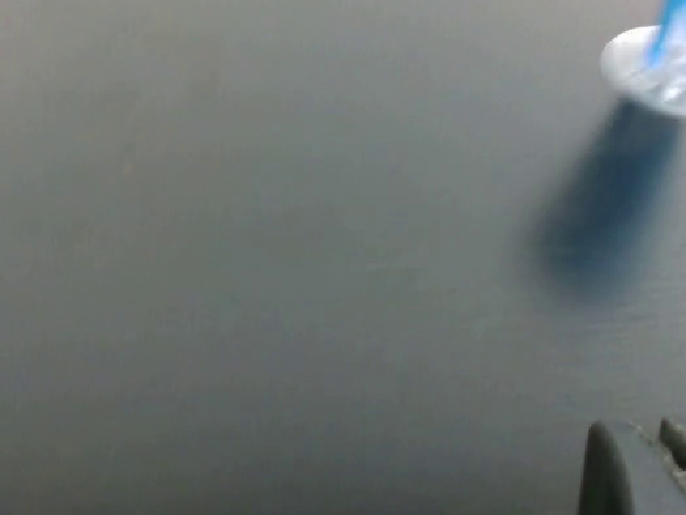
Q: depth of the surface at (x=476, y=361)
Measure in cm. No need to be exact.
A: 22 cm
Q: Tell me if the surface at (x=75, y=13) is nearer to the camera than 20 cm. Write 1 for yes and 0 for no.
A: 0
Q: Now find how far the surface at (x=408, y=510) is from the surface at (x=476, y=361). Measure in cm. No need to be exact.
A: 5 cm
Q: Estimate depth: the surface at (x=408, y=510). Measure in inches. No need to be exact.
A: 8 in
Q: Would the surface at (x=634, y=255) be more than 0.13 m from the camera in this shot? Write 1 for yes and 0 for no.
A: 1
